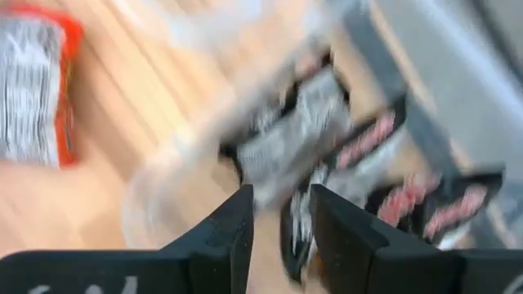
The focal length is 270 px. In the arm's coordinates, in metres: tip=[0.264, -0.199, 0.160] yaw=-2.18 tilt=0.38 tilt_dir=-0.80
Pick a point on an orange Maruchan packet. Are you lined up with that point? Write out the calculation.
Orange Maruchan packet: at (41, 33)
Going straight down, the gripper lands at: (263, 173)
Error right in the picture ~ -0.188 m
Error up in the picture ~ 0.118 m
Picture right, in the arm's axes = (cos(yaw), sin(yaw)) = (cos(-2.18), sin(-2.18)) = (-0.572, -0.820)
Picture up, in the arm's axes = (-sin(yaw), cos(yaw)) = (0.820, -0.572)
Move = error right * picture right + error up * picture up = -0.188 * (-0.572, -0.820) + 0.118 * (0.820, -0.572) = (0.204, 0.087) m
Target = tip + move = (0.264, -0.199) + (0.204, 0.087) = (0.468, -0.112) m
Length of the move = sqrt(0.204**2 + 0.087**2) = 0.222 m
Lined up (within 0.02 m)? 0.222 >= 0.02, so no
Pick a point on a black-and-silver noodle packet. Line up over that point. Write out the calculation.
Black-and-silver noodle packet: at (373, 145)
Going straight down, the gripper lands at: (263, 173)
Error right in the picture ~ 0.076 m
Error up in the picture ~ 0.022 m
Picture right, in the arm's axes = (cos(yaw), sin(yaw)) = (cos(-2.18), sin(-2.18)) = (-0.572, -0.820)
Picture up, in the arm's axes = (-sin(yaw), cos(yaw)) = (0.820, -0.572)
Move = error right * picture right + error up * picture up = 0.076 * (-0.572, -0.820) + 0.022 * (0.820, -0.572) = (-0.025, -0.075) m
Target = tip + move = (0.264, -0.199) + (-0.025, -0.075) = (0.239, -0.274) m
Length of the move = sqrt((-0.025)**2 + (-0.075)**2) = 0.079 m
Lined up before the move (within 0.02 m)? 0.079 >= 0.02, so no
